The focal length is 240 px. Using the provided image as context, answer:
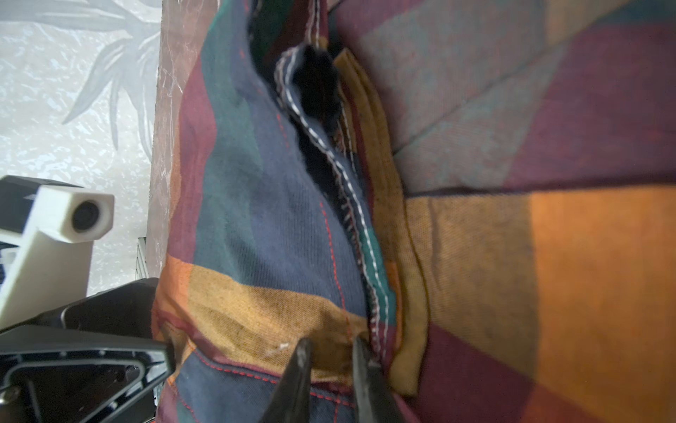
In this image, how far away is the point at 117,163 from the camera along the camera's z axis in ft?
1.516

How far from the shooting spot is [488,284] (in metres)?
0.068

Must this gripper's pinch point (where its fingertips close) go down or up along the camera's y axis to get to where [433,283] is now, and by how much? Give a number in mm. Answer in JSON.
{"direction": "up", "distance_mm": 28}

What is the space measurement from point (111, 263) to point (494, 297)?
2.299 ft

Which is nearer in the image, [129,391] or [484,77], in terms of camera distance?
[484,77]

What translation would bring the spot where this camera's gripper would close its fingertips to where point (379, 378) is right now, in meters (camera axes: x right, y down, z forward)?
(0.016, -0.004, -0.024)

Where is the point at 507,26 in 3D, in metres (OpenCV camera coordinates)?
(0.047, -0.046, 0.063)

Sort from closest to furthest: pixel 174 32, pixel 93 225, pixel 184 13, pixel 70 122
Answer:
1. pixel 93 225
2. pixel 184 13
3. pixel 174 32
4. pixel 70 122

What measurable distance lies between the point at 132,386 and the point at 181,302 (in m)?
0.043

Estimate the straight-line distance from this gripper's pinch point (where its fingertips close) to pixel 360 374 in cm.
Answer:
2.3

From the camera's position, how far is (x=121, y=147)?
0.456 metres

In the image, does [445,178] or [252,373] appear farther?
[252,373]

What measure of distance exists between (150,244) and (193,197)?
0.399 meters

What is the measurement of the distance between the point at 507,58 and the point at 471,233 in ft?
0.146

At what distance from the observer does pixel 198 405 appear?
4.72 inches

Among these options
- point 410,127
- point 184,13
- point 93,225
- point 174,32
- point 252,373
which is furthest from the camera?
point 174,32

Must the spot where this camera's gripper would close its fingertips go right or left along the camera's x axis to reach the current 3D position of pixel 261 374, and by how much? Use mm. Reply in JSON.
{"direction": "left", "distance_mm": 29}

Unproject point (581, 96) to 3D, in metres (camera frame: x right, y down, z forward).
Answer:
(0.057, -0.025, 0.053)

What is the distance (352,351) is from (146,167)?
579 mm

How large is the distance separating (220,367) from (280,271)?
61 millimetres

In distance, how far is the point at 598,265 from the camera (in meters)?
0.051

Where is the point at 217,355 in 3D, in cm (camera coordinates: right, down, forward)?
(-5.6, 6.6, 11.8)

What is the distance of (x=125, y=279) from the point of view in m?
0.554

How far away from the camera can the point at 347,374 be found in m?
0.087

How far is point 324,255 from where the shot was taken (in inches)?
3.50

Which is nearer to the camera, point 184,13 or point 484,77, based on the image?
point 484,77

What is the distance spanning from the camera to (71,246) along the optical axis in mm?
151
